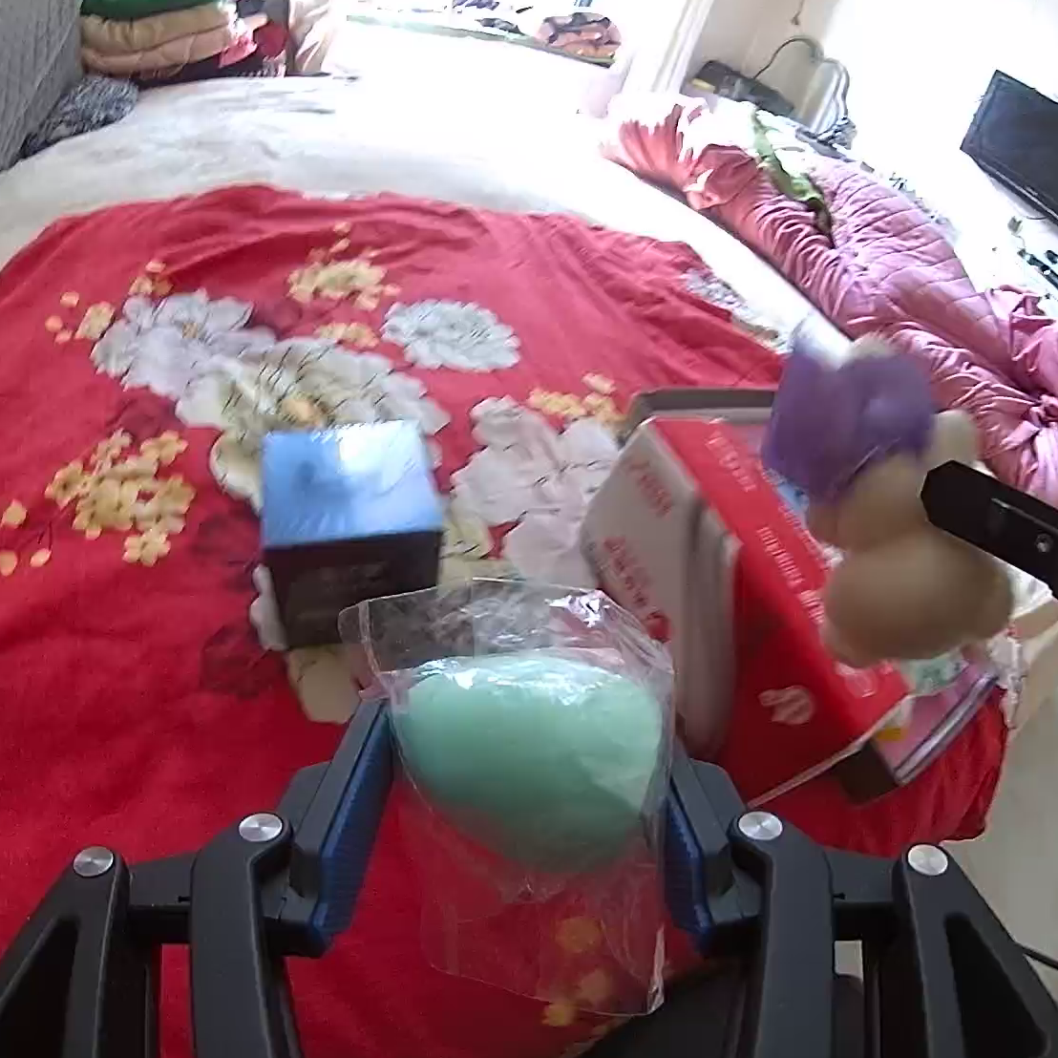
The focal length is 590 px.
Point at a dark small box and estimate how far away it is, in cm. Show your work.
Location: (351, 500)
Opposite edges: (263, 541), (442, 525)
Size in the image = sqrt((442 - 263)**2 + (541 - 525)**2) = 180 px
True size ~ 7.2 cm
Distance = focal length * true size / size in the image = 590 * 7.2 / 180 = 23.6 cm
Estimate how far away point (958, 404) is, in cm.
64.9
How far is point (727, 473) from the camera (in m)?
0.268
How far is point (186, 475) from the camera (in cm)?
28.9
